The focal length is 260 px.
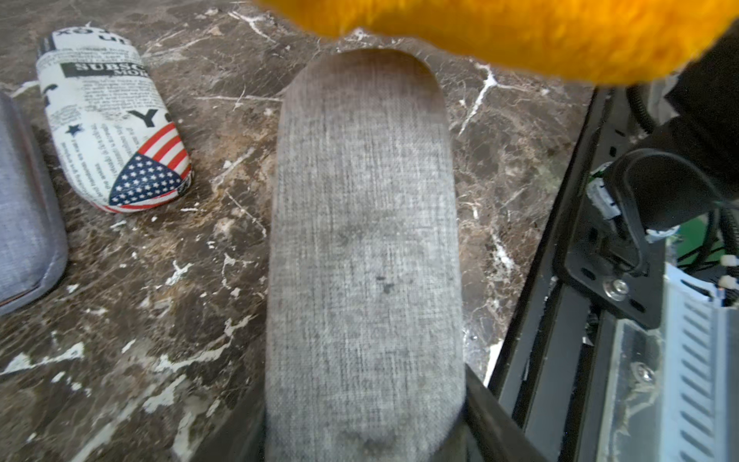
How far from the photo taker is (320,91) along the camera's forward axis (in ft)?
0.257

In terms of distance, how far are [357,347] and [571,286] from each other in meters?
0.193

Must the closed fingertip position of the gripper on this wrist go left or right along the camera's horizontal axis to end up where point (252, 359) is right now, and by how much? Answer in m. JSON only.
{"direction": "left", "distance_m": 0.063}

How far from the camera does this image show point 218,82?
9.23 inches

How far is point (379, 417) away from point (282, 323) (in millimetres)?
34

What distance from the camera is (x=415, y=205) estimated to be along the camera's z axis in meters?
0.074

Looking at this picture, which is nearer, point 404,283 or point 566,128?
point 404,283

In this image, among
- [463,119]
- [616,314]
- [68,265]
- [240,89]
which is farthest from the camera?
[463,119]

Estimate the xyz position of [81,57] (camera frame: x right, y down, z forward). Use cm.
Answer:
(-19.3, -11.0, 17.5)

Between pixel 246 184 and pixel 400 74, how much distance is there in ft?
0.491

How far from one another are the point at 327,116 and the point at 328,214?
0.028 meters

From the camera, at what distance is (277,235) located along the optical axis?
75mm

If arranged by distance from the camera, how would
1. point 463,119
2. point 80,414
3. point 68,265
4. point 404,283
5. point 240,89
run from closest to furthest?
point 404,283 → point 80,414 → point 68,265 → point 240,89 → point 463,119

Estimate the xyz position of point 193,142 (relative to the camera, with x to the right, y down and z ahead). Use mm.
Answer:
(-135, -64, 201)

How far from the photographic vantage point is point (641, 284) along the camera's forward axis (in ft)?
0.613

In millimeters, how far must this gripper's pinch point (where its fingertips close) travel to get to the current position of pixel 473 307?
107

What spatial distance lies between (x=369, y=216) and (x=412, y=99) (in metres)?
0.037

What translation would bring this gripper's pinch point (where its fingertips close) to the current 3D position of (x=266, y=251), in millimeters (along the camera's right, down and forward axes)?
(-66, -37, 75)

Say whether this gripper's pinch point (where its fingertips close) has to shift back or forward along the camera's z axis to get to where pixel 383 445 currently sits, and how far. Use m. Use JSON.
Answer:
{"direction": "back", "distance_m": 0.029}

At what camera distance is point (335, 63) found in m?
0.080

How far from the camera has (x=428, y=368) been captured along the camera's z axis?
70 mm

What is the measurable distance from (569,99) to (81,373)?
0.470 meters

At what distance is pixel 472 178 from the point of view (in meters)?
0.226

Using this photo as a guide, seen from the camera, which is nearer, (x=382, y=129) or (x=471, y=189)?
(x=382, y=129)

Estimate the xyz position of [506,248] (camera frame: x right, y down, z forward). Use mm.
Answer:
(107, 13, 198)

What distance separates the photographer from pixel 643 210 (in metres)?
0.195

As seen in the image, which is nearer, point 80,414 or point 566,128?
point 80,414
